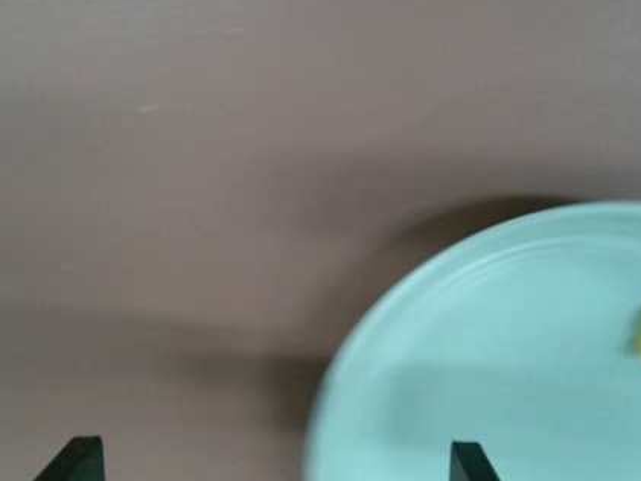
Estimate the real-world distance between the spot at 54,286 and the green plate at 484,331.
=> I'd say 167 millimetres.
Work out how far the green plate at 484,331 is from the camera's viewpoint.
=> Around 225 millimetres.
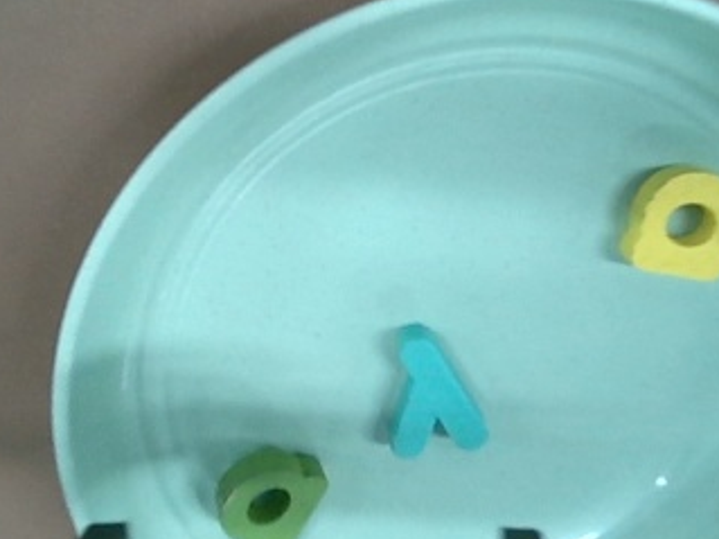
Estimate the real-world distance between the spot at 197,170 and the yellow round-bowled letter at 684,224.
=> I'd say 111 millimetres.
Work out how far the spot at 348,258 is from the camera's viewpoint.
=> Around 199 millimetres.
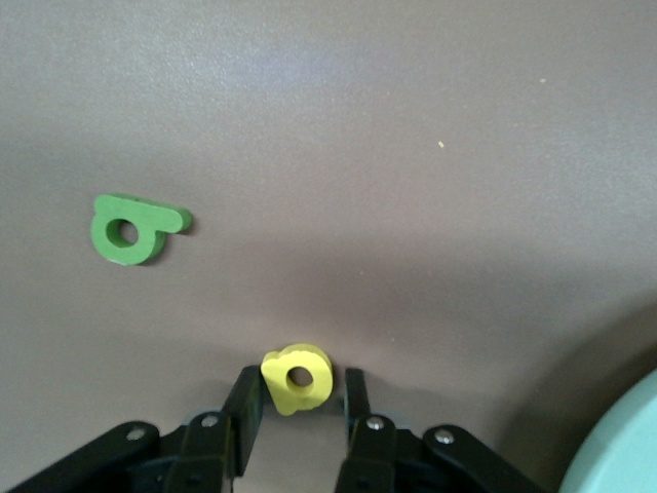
Estimate the real-world distance between the yellow round-bowled letter at 298,378 and the spot at 583,32.
=> I'd say 160 millimetres.
Work out how far the spot at 583,32 is from the camera's viewpoint.
=> Around 134 millimetres.
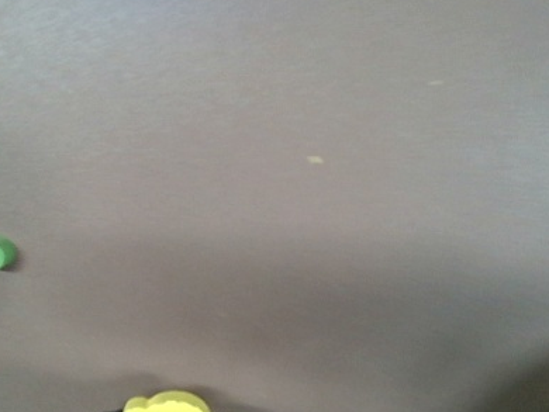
Estimate the real-world distance between the spot at 42,200 and the spot at 417,366.
=> I'd say 126 millimetres.
Work out how far the spot at 520,169 is from the camera's viewpoint.
=> Around 171 millimetres.
